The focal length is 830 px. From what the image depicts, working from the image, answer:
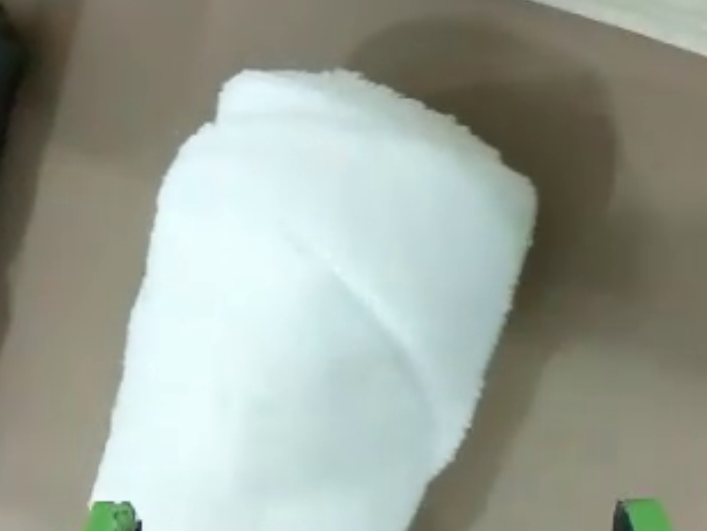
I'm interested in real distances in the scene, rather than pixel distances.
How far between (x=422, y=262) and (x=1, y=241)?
7.96 inches

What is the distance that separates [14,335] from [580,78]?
223mm

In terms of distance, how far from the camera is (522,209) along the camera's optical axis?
17.8 centimetres

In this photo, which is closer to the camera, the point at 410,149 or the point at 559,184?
the point at 410,149

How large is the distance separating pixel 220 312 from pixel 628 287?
0.343 feet

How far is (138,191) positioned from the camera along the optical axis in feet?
0.879

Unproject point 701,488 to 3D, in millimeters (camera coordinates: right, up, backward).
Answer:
(91, -58, -199)

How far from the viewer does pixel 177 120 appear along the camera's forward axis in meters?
0.259

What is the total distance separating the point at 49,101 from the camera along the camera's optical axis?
0.283 metres

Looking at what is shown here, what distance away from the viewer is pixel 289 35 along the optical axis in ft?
0.788

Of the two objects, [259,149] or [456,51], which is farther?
[456,51]

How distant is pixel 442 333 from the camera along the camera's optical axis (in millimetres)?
167

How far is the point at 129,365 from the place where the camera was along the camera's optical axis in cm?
18.7

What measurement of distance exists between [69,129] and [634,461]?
0.214m

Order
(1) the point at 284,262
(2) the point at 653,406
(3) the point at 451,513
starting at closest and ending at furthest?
(1) the point at 284,262 → (2) the point at 653,406 → (3) the point at 451,513

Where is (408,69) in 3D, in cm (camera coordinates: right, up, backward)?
(1.5, 5.4, -22.5)

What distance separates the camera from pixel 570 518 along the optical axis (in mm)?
215

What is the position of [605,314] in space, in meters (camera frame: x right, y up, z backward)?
(0.065, -0.013, -0.207)

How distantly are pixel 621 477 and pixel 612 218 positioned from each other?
6.9 centimetres

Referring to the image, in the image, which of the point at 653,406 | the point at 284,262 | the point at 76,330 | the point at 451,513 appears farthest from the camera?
the point at 76,330

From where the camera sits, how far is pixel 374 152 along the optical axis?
16.0 centimetres

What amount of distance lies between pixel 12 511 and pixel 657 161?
0.275m

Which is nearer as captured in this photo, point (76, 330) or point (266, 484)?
point (266, 484)
